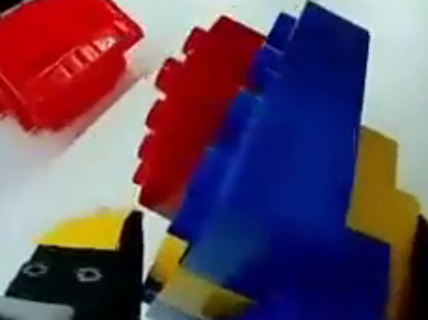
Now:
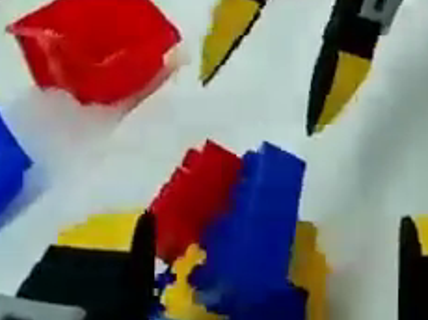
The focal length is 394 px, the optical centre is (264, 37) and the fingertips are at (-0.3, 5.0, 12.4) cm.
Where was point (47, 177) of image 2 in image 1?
out of view
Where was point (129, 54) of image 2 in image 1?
[82, 61]
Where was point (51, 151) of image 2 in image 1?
out of view
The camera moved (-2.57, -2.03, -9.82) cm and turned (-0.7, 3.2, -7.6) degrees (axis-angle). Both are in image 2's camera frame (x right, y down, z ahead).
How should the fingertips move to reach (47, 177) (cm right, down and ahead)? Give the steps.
In image 1: out of view, so can't triangulate
Depth by eye ≈ 26.6 cm
Right of the camera ≈ -17.4 cm
Down from the camera ≈ 11.2 cm
From the fingertips = (right, down, depth) - fingertips = (-17.4, 11.2, 26.6) - (-0.3, 5.0, 12.4) = (-17.1, 6.2, 14.2) cm
Between the fingers? no
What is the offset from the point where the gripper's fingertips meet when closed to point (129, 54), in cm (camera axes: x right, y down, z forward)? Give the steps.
In image 1: (82, 61)
Lens distortion: too large to triangulate
Depth by eye ≈ 35.0 cm
Right of the camera ≈ -12.5 cm
Down from the camera ≈ 1.6 cm
From the fingertips = (right, down, depth) - fingertips = (-12.5, 1.6, 35.0) - (-0.3, 5.0, 12.4) = (-12.2, -3.4, 22.6) cm
Between the fingers? no
